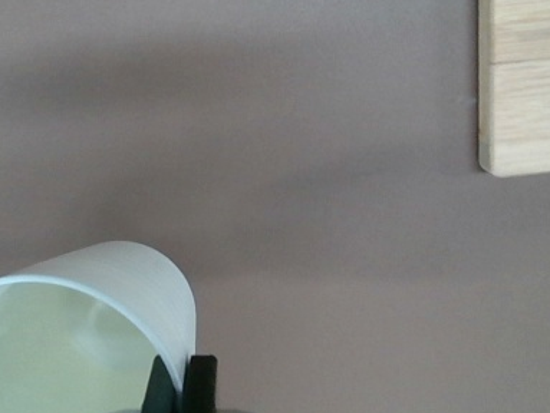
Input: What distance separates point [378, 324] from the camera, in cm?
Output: The camera is 31.7 cm from point [378, 324].
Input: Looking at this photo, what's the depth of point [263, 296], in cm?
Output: I'd say 30.8 cm.
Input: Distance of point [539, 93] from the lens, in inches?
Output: About 10.2 in.
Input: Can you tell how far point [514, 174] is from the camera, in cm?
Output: 27.3 cm from the camera.
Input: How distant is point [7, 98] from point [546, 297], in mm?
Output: My estimate is 302 mm.
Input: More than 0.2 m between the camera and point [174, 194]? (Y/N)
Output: Y.
